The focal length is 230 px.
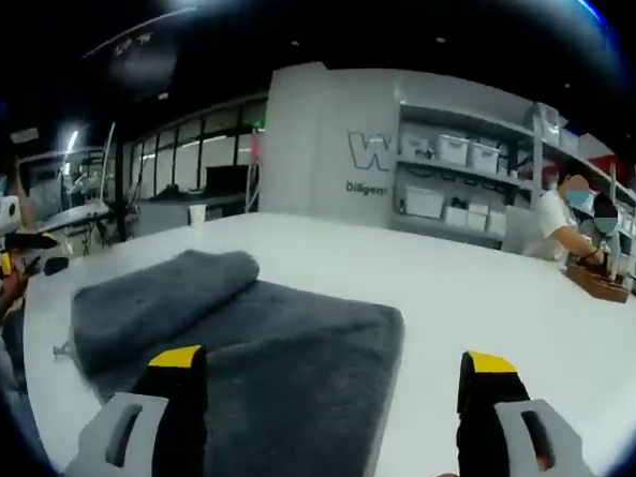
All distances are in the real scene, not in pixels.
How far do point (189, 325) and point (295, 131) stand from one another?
283.0 cm

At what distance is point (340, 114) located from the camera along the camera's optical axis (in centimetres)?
254.8

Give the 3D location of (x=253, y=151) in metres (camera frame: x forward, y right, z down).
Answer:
(2.624, -0.809, -1.094)

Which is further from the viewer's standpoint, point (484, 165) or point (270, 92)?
point (270, 92)

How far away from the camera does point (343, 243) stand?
0.709 metres

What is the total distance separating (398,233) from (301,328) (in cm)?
80.9

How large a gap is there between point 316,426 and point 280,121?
308.9cm

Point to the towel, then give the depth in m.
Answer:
(293,347), 0.231 m

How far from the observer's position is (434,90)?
2090 millimetres

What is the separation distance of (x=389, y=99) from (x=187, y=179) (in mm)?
4185

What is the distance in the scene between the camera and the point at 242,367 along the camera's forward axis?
192 millimetres

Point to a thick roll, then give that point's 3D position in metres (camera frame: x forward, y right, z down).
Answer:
(159, 299), at (0.245, -0.217, 0.079)

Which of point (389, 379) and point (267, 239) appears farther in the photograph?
point (267, 239)

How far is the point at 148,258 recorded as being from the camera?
17.70 inches

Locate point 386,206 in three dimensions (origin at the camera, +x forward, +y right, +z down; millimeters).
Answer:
(2617, 818, -391)

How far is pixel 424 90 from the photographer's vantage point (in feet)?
7.027

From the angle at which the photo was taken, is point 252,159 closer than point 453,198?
No

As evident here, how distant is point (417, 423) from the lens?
0.133m

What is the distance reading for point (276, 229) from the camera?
84.4cm
